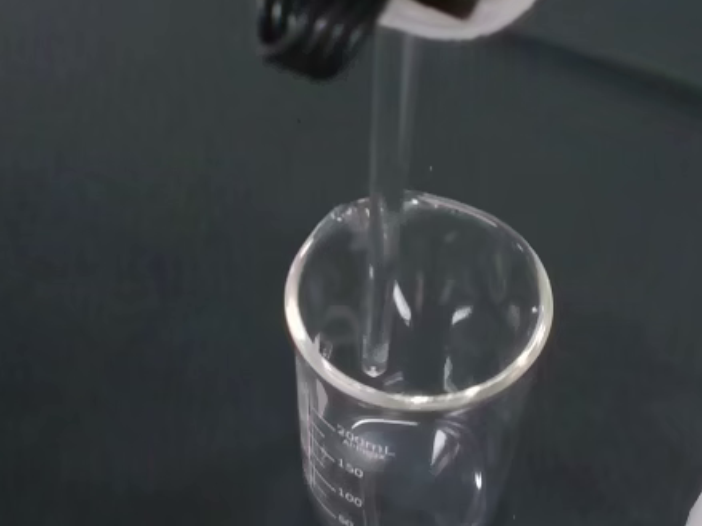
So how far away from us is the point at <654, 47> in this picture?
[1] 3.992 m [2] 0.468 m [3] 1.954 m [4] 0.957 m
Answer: [2] 0.468 m
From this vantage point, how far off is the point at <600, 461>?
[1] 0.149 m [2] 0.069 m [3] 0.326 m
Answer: [3] 0.326 m
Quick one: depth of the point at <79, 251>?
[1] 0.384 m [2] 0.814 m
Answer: [1] 0.384 m
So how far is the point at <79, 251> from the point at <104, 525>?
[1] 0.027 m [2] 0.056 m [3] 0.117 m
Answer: [3] 0.117 m
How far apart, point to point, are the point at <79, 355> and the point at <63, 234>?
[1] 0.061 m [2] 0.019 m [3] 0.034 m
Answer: [1] 0.061 m
